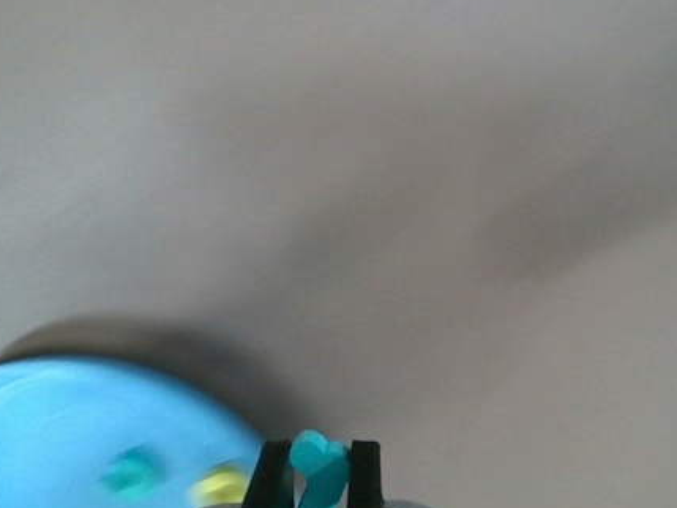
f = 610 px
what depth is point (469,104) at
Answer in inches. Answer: 9 in
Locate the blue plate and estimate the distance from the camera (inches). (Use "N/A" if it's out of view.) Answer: (24,477), 12 in
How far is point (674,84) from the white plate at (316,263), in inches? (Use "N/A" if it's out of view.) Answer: N/A
